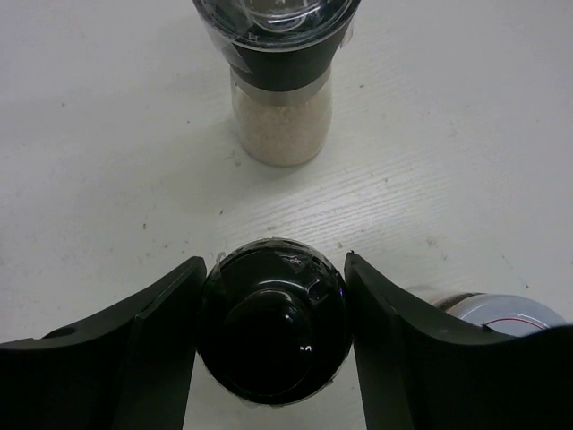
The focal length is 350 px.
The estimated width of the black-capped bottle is 5 centimetres.
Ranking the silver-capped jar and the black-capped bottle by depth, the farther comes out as the silver-capped jar.
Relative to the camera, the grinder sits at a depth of 17 centimetres.
